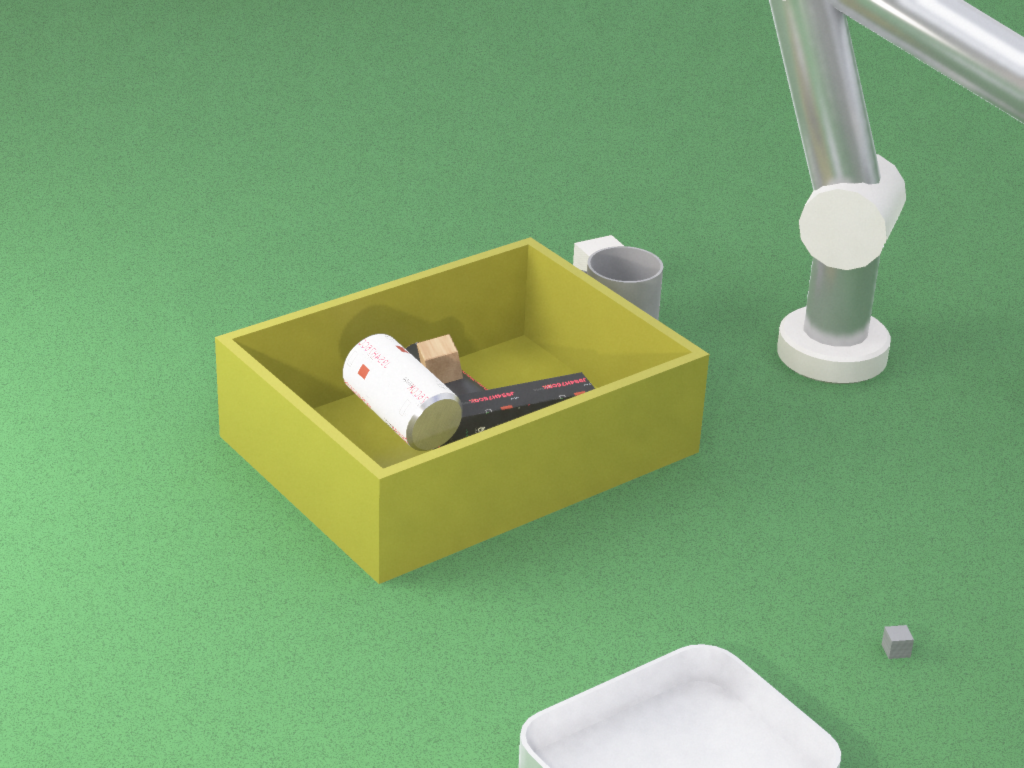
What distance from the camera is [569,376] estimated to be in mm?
1996

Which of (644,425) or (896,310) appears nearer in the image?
(644,425)

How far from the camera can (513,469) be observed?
1.874 metres

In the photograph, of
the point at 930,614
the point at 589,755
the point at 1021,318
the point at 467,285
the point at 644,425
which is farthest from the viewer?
the point at 1021,318

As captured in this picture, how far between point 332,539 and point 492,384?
32.7 cm

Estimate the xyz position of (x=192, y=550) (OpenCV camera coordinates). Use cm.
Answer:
(-30.5, 15.9, 186.4)

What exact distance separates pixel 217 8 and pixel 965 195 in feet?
3.944

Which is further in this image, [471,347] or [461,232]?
[461,232]

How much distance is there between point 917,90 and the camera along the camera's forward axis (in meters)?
2.874

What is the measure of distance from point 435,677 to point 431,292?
52.5 centimetres

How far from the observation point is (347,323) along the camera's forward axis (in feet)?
6.733

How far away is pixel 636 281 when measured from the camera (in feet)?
7.053

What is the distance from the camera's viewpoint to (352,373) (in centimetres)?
192.5

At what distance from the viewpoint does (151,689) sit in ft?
5.559

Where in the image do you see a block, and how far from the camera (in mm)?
(897, 642), 1759 mm

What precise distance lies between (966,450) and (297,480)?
27.87 inches

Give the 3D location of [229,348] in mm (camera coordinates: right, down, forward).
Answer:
(-282, -35, 1950)

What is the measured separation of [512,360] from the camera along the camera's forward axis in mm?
2177
